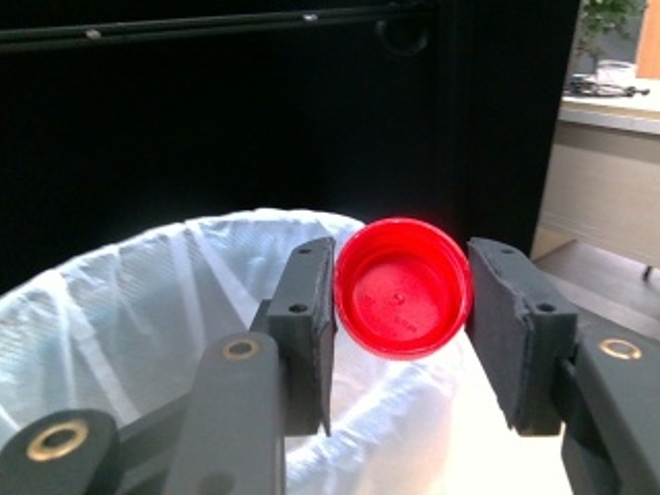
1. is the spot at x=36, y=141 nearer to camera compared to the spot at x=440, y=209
yes
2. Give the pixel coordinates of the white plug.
no white plug in this image
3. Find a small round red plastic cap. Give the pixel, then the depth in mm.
x=401, y=287, 112 millimetres
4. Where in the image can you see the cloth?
can't see any cloth
